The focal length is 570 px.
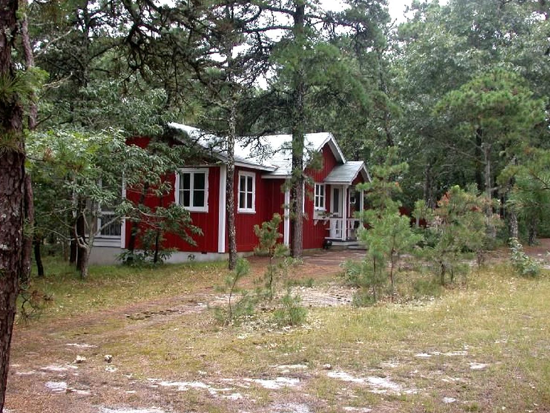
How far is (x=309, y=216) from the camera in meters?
22.7

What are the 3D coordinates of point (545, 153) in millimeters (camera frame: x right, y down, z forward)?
(2255, -440, 4781)

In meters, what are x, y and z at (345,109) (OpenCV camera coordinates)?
(2.25, -3.09, 18.12)

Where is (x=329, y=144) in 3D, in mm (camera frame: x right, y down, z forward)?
(2291, -2624, 24139)

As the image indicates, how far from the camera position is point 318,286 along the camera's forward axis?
1266 cm

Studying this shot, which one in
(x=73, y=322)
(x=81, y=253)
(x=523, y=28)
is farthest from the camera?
(x=523, y=28)

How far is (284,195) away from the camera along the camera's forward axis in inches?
813

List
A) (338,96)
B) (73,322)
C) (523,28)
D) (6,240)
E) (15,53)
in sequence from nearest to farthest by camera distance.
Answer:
(6,240) → (73,322) → (15,53) → (338,96) → (523,28)

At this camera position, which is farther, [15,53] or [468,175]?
[468,175]

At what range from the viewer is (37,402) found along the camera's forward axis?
4659 mm

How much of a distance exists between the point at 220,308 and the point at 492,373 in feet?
14.7

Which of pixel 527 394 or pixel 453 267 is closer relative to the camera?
pixel 527 394

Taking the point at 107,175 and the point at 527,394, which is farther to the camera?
the point at 107,175

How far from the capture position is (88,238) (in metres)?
14.5

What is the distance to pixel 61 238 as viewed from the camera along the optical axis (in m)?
13.8

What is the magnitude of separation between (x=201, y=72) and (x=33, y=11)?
1751 mm

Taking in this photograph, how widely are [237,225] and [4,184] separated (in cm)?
1564

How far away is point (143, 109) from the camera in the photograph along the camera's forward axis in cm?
1343

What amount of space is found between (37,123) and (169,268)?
912 centimetres

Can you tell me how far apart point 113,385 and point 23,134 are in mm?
2713

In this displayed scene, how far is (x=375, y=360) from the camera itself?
6.12 metres

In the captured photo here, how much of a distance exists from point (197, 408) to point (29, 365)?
2436 mm

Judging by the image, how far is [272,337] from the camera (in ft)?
23.8
